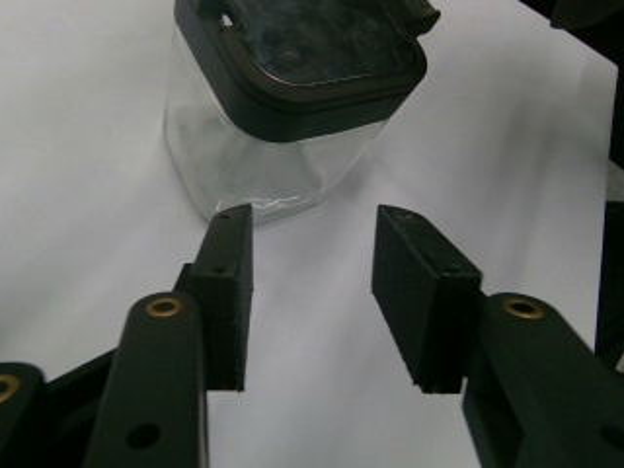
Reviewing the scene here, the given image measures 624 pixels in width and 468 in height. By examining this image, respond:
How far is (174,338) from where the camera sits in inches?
2.56

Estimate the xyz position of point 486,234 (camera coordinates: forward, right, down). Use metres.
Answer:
(0.248, 0.098, 0.001)

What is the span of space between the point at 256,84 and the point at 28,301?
0.113 metres

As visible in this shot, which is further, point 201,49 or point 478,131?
point 478,131

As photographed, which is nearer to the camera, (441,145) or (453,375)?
(453,375)

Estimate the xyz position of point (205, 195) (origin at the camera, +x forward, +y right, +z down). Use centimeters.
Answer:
(17.5, -4.5, -1.6)

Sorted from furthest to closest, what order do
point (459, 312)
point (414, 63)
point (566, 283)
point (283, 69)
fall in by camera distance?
point (566, 283), point (414, 63), point (283, 69), point (459, 312)

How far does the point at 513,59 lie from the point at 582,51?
9.9 centimetres

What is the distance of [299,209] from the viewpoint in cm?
20.3

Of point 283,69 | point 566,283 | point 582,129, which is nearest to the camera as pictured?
point 283,69

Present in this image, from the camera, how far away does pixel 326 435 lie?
0.164 meters

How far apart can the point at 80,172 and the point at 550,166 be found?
291mm

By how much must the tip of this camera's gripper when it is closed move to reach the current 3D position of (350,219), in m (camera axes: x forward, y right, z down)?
(0.105, 0.019, -0.009)

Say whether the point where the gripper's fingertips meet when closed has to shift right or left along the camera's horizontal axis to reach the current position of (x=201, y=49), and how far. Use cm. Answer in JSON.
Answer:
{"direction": "left", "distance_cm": 3.4}

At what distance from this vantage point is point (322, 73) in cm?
12.9

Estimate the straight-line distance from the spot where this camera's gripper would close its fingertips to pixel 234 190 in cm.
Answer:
6.7

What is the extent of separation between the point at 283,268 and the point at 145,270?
0.196ft

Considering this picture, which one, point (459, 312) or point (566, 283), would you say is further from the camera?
point (566, 283)

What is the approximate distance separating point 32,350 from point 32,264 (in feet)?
0.107

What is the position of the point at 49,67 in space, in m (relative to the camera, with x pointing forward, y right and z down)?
(0.192, -0.126, -0.080)

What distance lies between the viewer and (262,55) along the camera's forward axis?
12.4 cm

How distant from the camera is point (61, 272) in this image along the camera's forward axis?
153 millimetres

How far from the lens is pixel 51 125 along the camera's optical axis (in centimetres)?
17.8

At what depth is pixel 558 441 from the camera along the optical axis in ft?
0.158

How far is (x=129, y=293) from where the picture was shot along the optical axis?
6.28 inches

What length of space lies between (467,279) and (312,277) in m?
0.121

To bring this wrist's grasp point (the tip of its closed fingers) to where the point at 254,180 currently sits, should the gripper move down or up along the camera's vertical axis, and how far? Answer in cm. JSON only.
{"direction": "up", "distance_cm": 2.3}
